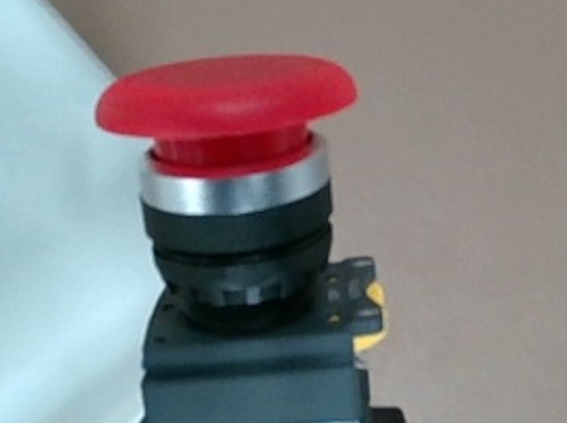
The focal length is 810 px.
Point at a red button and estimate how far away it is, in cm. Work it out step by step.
Position in the image: (225, 117)
Endpoints: (106, 130), (352, 102)
Apparent span = sqrt((352 - 106)^2 + (130 - 102)^2) = 248 px
Physical span: about 4.0 cm
Depth = focal length * physical span / apparent span = 810 * 4.0 / 248 = 13.1 cm
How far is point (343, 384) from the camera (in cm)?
12.4
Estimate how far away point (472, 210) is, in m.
0.467
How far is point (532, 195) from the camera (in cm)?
47.1
